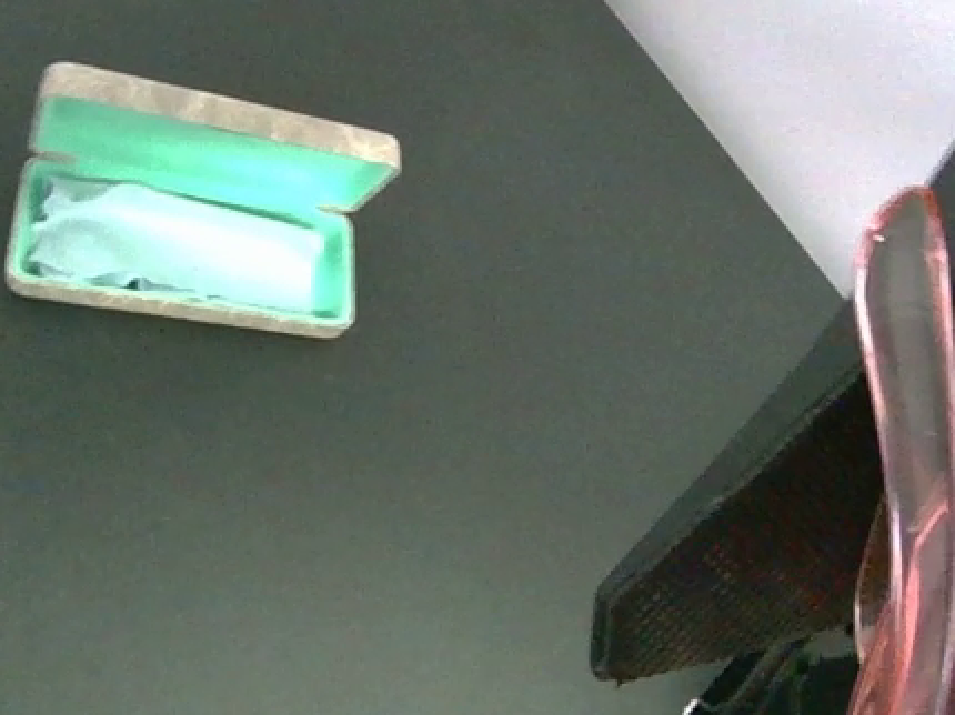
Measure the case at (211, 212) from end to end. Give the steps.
Actual size ≈ 16.0 cm
Endpoints: (23, 174), (354, 242)
Apparent size = sqrt((354 - 23)^2 + (242 - 174)^2) = 338 px
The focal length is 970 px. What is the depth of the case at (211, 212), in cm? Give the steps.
Distance from the camera = focal length * actual size / apparent size = 970 * 16.0 / 338 = 45.9 cm
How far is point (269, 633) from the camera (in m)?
0.410
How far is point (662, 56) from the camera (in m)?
0.788
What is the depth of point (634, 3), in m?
0.788
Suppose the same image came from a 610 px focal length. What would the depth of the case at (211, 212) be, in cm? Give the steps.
Distance from the camera = focal length * actual size / apparent size = 610 * 16.0 / 338 = 28.9 cm
